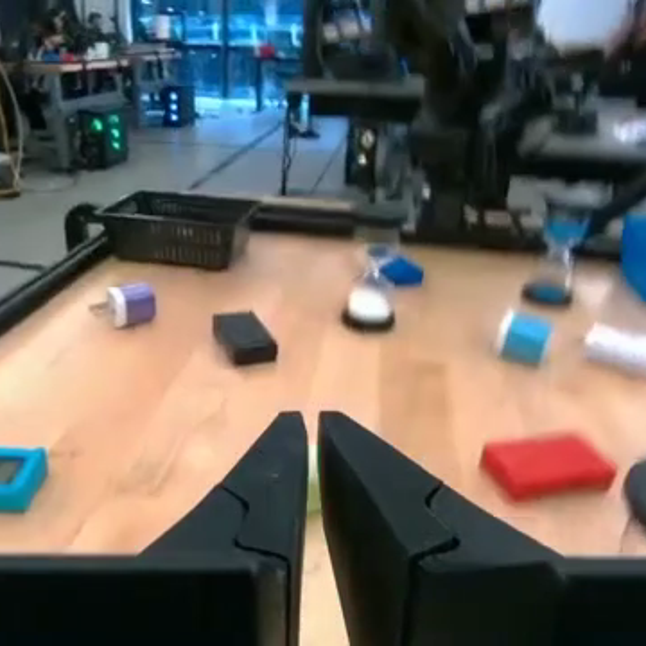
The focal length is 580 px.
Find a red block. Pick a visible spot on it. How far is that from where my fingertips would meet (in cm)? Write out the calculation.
Where the fingertips would meet: pixel (307, 431), depth: about 11.0 cm
Red block: pixel (546, 465), depth: about 31.4 cm
Forward = object depth - fingertip depth = 31.4 - 11.0 = 20.4 cm
Right of the fingertips: about 14.9 cm
Down from the fingertips: about 5.5 cm
Distance = sqrt(forward^2 + right^2 + down^2) = sqrt(20.4^2 + 14.9^2 + 5.5^2) = 25.9 cm
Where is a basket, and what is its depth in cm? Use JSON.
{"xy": [167, 226], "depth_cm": 59.2}
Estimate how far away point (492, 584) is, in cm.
4.5
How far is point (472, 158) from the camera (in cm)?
64.0
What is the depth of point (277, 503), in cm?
7.0
